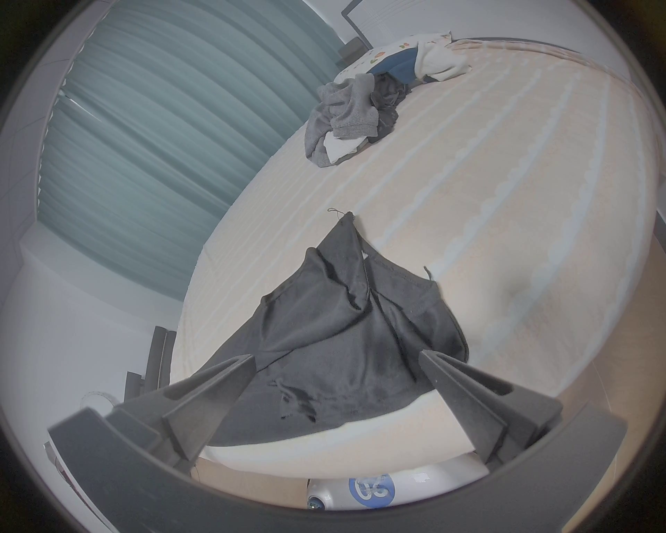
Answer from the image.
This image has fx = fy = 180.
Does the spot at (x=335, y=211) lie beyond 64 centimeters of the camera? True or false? false
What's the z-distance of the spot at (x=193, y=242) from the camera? 158.1 centimeters
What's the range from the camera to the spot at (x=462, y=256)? 14.1 centimeters
